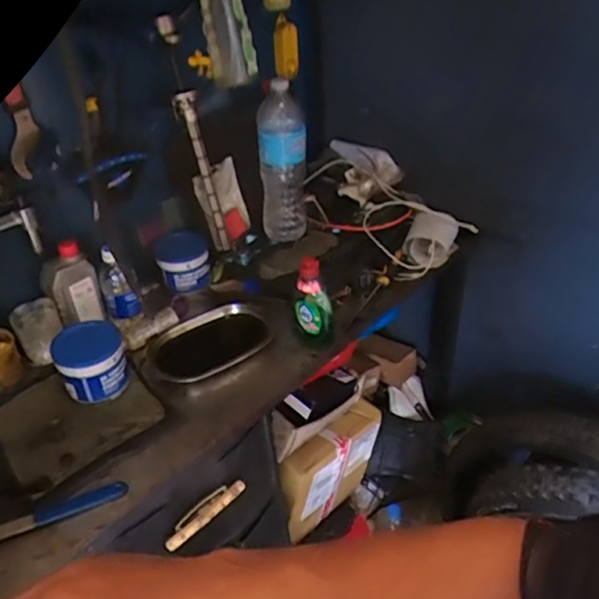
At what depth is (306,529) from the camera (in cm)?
126.7

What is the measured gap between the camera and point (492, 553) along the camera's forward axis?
367 mm

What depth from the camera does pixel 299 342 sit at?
38.57 inches

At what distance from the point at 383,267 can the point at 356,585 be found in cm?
78.2

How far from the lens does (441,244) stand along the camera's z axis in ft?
3.470

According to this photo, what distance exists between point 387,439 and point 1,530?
2.971 ft

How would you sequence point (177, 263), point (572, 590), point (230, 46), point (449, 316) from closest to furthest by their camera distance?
point (572, 590) → point (230, 46) → point (177, 263) → point (449, 316)

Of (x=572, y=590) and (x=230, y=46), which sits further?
(x=230, y=46)

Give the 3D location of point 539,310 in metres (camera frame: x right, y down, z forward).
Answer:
(0.561, 0.026, 1.317)

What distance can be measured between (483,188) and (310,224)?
0.347m

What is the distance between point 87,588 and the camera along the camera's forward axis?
0.318 meters

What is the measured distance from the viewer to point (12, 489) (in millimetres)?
762

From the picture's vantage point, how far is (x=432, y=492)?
141.0cm

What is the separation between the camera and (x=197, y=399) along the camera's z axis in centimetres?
87.6

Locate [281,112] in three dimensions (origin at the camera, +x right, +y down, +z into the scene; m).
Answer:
(-0.033, -0.333, 1.003)

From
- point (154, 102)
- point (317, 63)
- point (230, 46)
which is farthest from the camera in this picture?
point (317, 63)

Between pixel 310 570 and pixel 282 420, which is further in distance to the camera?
pixel 282 420

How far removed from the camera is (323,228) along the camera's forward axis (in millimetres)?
1134

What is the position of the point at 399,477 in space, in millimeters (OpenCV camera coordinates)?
(249, 441, 1401)

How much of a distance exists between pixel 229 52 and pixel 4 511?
676 mm

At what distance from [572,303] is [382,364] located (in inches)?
18.38

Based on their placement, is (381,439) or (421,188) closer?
(421,188)

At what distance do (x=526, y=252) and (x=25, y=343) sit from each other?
96.7cm
